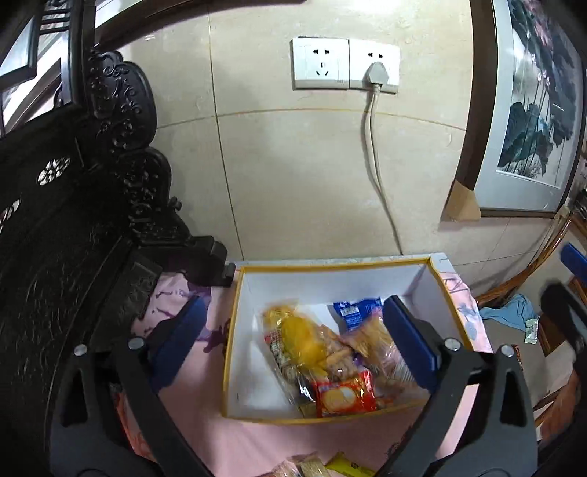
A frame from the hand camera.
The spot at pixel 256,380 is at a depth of 305mm.
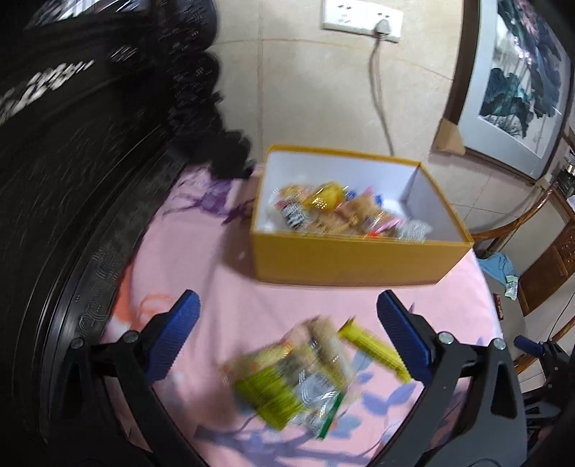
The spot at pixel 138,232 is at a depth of 310mm.
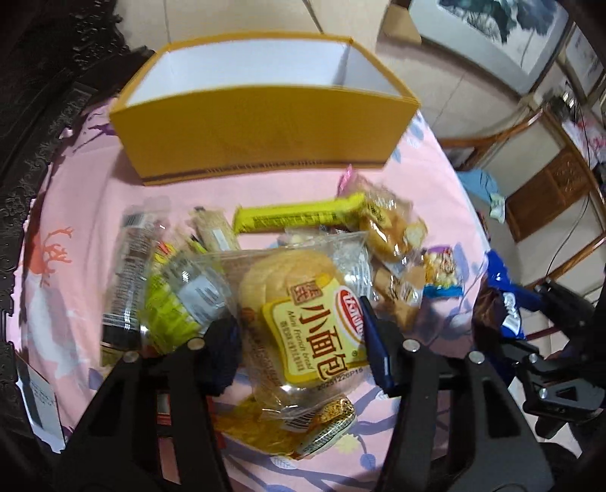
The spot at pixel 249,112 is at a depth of 189mm.
